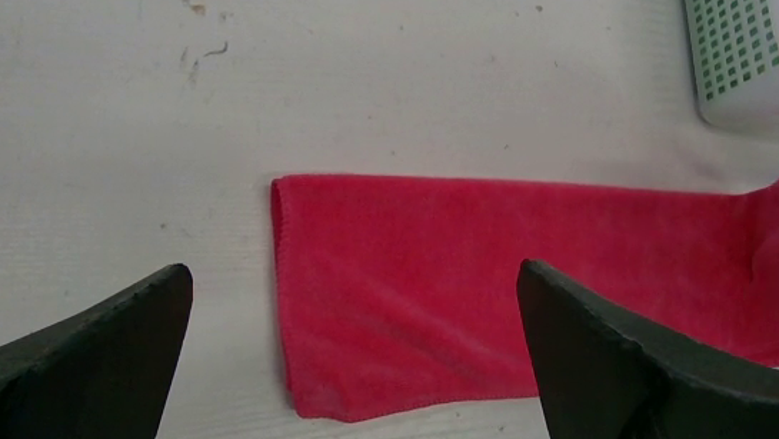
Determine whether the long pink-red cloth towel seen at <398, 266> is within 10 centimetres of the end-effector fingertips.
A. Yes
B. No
B.
